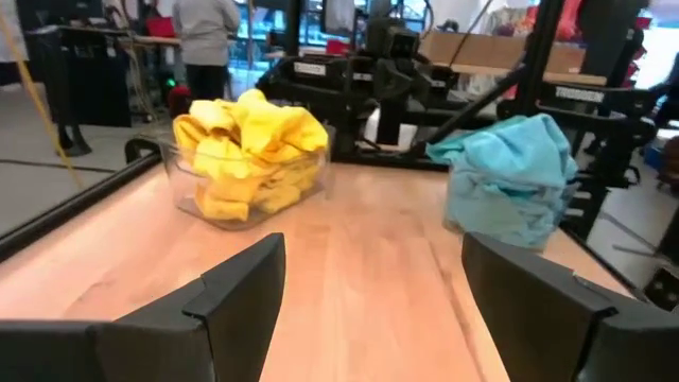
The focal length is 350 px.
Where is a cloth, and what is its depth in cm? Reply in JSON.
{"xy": [515, 168], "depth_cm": 44.2}
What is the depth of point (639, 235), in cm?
243.6
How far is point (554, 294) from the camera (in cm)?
6.7
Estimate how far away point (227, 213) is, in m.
0.46
